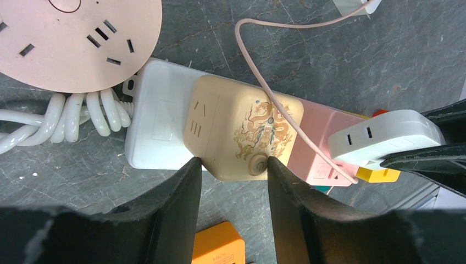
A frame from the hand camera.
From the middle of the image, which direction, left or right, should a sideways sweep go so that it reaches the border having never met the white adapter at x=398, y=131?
Left
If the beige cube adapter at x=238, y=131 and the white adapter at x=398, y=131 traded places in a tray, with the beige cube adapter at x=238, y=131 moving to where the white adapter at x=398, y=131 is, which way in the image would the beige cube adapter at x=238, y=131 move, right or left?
Right
